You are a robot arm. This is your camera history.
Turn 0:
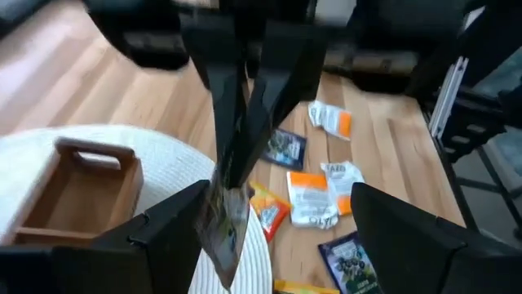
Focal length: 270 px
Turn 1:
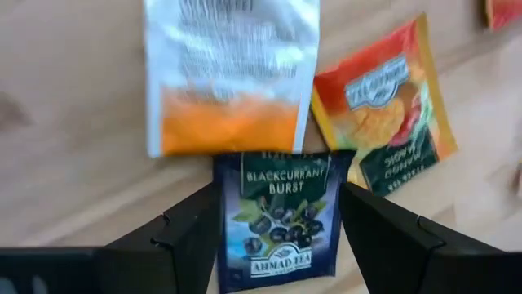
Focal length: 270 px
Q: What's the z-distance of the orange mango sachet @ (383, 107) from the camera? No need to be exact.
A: That's 12 cm.
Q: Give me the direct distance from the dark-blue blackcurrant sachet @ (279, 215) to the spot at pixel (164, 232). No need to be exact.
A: Looks like 7 cm.
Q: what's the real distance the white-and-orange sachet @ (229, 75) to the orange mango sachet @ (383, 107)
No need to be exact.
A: The distance is about 7 cm.
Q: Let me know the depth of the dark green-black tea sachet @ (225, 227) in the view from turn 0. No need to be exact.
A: It's about 12 cm away.
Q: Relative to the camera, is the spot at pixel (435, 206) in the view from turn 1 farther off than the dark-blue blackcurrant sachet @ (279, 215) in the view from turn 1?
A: yes
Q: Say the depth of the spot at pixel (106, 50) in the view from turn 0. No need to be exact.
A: 41 cm, roughly.
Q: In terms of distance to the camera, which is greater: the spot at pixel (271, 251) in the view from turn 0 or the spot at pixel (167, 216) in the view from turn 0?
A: The spot at pixel (271, 251) in the view from turn 0 is further.
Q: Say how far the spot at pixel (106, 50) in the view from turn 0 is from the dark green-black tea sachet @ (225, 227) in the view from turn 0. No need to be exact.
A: Roughly 41 cm in a straight line.
